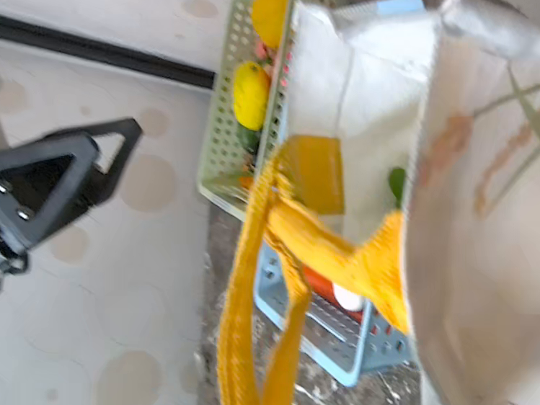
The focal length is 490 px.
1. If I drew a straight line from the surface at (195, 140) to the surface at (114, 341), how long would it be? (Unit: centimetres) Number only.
37.9
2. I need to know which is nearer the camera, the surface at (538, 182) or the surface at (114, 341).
surface at (538, 182)
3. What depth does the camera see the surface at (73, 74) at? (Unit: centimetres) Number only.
99.9
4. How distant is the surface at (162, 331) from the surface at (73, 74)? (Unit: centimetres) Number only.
46.9
